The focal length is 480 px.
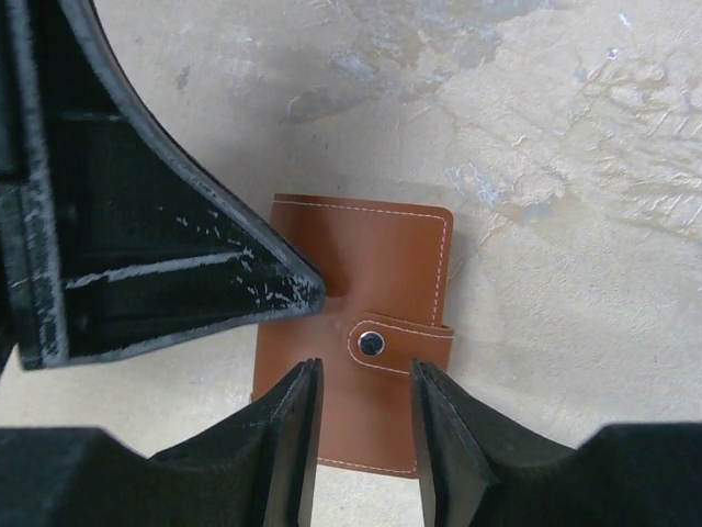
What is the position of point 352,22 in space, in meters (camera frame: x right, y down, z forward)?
(0.001, -0.102, 0.202)

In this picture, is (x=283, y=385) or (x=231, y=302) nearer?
(x=283, y=385)

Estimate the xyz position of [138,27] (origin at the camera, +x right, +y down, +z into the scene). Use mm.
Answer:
(-97, -108, 222)

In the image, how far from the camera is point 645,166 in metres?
0.180

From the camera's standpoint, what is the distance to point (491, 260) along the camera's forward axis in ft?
0.632

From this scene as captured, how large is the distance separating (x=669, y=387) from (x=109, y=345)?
198mm

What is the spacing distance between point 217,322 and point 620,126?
16.6cm

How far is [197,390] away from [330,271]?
0.301ft

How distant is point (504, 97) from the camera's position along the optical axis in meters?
0.190

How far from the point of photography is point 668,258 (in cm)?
17.9

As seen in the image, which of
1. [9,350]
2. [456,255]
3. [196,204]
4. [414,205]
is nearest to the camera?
[9,350]

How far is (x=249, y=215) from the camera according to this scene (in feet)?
0.462

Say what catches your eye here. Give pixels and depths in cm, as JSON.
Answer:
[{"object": "snap stud", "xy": [371, 344], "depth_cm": 17.7}]

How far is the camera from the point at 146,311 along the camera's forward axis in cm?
13.6

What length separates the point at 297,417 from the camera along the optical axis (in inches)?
3.78

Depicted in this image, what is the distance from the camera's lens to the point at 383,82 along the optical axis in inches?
7.88

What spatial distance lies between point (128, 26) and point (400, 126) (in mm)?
136

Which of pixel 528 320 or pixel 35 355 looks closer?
pixel 35 355
